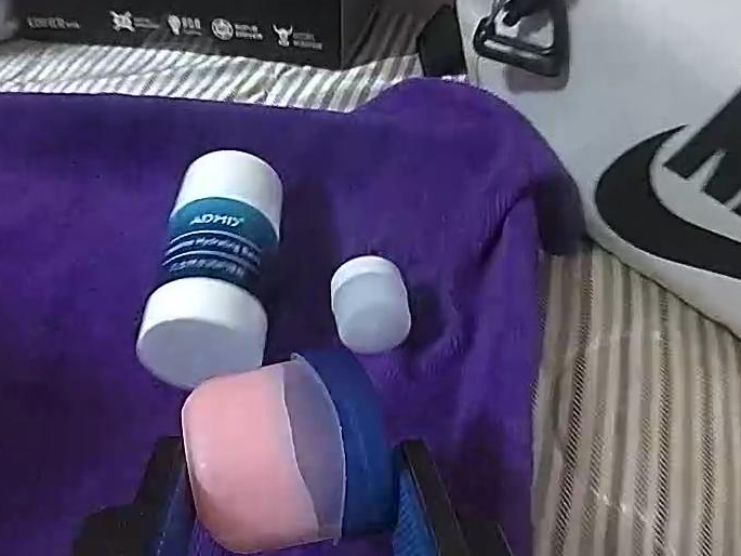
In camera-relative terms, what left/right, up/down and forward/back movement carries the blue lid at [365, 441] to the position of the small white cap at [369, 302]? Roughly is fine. 0 in right / 1 in up / 3 in forward
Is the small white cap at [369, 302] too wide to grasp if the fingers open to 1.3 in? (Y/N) N
